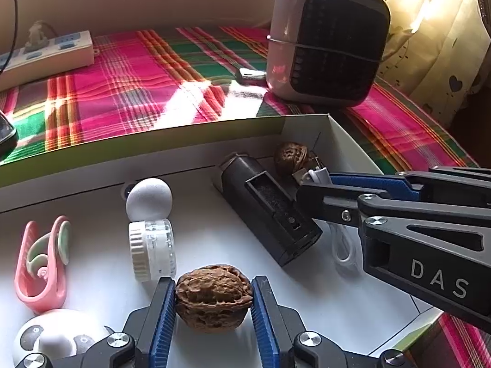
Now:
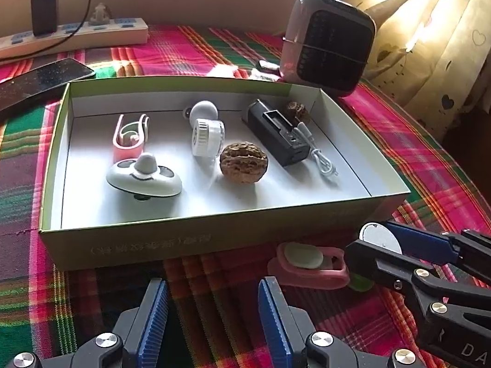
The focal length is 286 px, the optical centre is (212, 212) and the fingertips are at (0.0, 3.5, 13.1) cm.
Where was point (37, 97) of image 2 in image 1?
out of view
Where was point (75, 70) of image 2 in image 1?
out of view
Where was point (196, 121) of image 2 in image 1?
[128, 228]
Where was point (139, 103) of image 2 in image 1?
[64, 185]
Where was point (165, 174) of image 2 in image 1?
[82, 347]
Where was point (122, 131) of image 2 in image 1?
[30, 257]
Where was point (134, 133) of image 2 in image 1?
[44, 262]
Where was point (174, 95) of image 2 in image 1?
[110, 165]
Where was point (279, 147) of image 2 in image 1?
[273, 237]
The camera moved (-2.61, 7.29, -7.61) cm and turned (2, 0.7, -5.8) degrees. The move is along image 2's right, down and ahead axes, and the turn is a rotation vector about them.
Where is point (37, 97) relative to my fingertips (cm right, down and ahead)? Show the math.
Same point in image 1: out of view, so can't triangulate
Estimated depth ≈ 21.6 cm
Right of the camera ≈ -16.5 cm
Down from the camera ≈ -10.8 cm
From the fingertips = (right, down, depth) − fingertips = (-16.5, -10.8, 21.6) − (0.0, 3.5, 13.1) = (-16.5, -14.3, 8.5) cm
Between the fingers? no
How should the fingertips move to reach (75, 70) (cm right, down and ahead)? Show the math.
Same point in image 1: out of view, so can't triangulate
Estimated depth ≈ 25.1 cm
Right of the camera ≈ -14.6 cm
Down from the camera ≈ -15.1 cm
From the fingertips = (right, down, depth) − fingertips = (-14.6, -15.1, 25.1) − (0.0, 3.5, 13.1) = (-14.6, -18.6, 12.0) cm
Between the fingers? no
